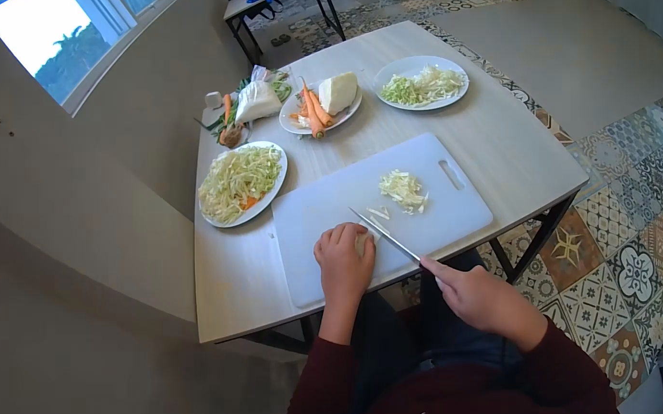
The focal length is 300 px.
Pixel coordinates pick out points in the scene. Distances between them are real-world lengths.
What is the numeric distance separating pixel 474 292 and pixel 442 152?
30.2 centimetres

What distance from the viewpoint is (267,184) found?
589 mm

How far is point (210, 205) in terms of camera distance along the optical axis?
0.59 m

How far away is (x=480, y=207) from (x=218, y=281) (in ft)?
1.61

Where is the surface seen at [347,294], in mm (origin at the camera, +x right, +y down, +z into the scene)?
(23, 123, 404)

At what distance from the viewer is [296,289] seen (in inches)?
18.52

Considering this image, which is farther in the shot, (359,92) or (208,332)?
(359,92)

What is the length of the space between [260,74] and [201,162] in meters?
0.31

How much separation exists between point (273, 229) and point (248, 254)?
0.220 ft

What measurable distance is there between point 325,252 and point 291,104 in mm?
433

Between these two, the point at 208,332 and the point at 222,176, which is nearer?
the point at 208,332

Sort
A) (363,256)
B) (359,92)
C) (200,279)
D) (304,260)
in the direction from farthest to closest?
(359,92) > (200,279) > (304,260) > (363,256)

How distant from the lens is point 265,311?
0.46 m

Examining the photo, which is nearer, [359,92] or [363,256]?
[363,256]

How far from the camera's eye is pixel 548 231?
575 mm

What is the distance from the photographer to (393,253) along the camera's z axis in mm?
444

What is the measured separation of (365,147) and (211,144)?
45.6cm

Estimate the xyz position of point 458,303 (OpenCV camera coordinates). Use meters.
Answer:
(0.147, 0.110, 0.305)

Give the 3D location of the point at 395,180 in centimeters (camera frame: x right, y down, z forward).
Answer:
(11.0, -4.5, 49.7)

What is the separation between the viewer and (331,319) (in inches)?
15.90

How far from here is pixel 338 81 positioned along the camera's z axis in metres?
0.60

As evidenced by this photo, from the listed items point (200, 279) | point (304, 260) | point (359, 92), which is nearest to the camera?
point (304, 260)

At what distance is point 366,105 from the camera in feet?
2.19
